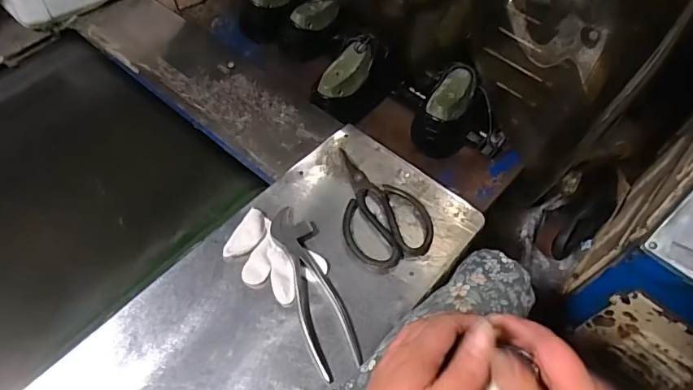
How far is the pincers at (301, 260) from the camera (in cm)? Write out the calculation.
Edge pixels: (277, 212), (333, 379)
True size parallel to the image plane ≈ 18.9 cm
Size in the image = sqrt((333 - 277)^2 + (379 - 212)^2) = 176 px
Focal length ≈ 470 px
Distance = focal length * true size / size in the image = 470 * 18.9 / 176 = 50.5 cm
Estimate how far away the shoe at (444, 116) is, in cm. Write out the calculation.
Edge pixels: (464, 63), (429, 156)
True size parallel to the image plane ≈ 14.6 cm
Size in the image = sqrt((464 - 429)^2 + (156 - 63)^2) = 99 px
Distance = focal length * true size / size in the image = 470 * 14.6 / 99 = 69.3 cm
